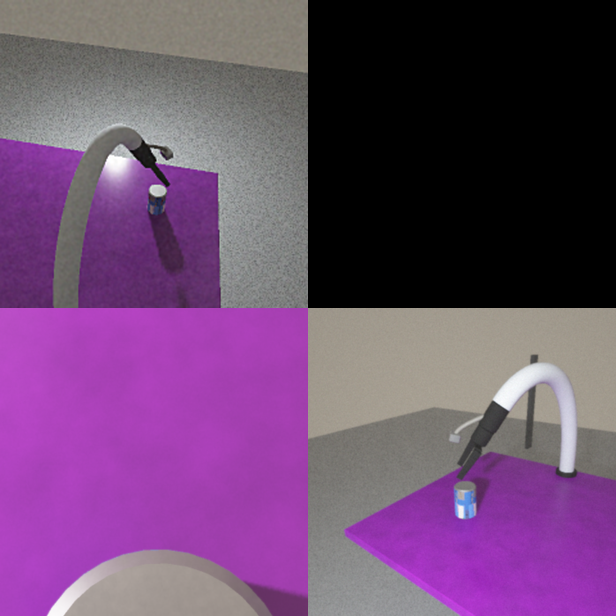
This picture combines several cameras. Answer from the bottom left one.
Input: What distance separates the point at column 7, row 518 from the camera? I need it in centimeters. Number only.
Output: 26.7
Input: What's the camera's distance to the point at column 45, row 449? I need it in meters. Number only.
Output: 0.275
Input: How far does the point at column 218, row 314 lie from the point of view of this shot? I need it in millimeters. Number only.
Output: 295
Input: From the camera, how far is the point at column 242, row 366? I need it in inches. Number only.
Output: 11.4
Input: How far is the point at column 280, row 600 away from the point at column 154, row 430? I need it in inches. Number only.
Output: 4.0
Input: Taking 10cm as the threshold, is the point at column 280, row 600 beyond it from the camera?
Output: yes
